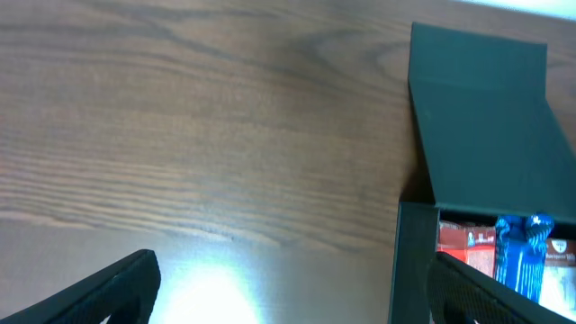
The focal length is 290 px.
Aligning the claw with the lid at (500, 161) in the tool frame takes 24 cm right and 7 cm down.
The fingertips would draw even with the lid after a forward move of 23 cm.
